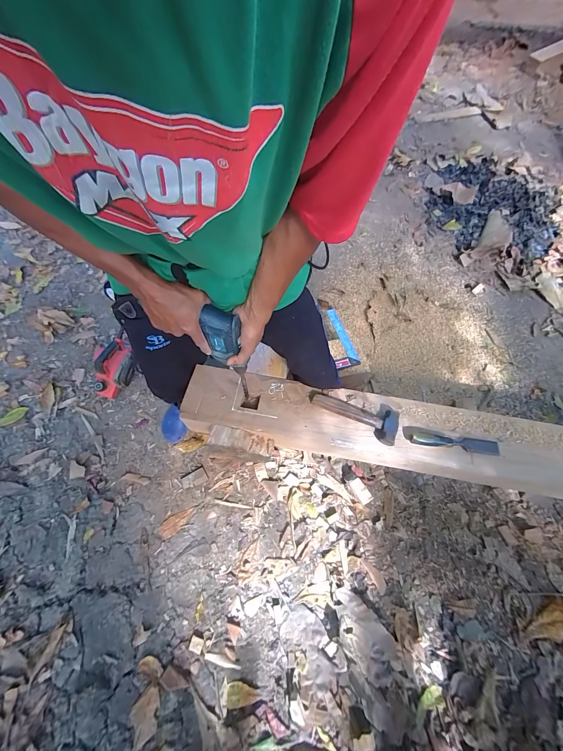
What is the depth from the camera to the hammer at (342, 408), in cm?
78.1
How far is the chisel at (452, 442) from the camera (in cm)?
74.1
